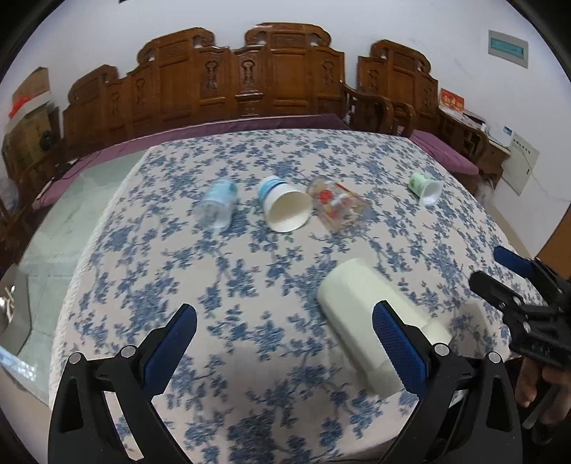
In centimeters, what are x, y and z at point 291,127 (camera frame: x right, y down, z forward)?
(3.1, -58.4, 100.6)

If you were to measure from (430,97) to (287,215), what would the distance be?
171.4cm

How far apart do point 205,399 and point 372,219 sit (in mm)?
370

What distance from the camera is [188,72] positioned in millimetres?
933

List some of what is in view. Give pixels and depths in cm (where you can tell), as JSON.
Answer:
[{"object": "printed glass", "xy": [335, 204]}, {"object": "clear plastic bottle", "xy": [218, 203]}, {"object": "small green cup", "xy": [425, 186], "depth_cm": 38.1}, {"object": "white paper cup", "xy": [286, 209], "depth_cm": 32.4}]

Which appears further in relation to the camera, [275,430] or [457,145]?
[457,145]

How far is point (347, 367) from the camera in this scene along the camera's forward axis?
8.11 inches

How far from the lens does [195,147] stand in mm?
566

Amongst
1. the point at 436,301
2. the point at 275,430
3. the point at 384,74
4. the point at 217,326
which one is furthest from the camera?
the point at 384,74

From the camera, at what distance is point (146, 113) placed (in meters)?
1.017

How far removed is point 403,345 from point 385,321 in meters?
0.021

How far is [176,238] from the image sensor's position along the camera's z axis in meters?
0.328

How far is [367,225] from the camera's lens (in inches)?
14.13

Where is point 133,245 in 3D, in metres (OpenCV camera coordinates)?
(-0.262, 0.005, 0.315)

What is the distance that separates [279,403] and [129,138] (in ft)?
5.319

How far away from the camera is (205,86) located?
1.009m

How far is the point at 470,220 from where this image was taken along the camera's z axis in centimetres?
39.0

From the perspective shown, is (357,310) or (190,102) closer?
(357,310)
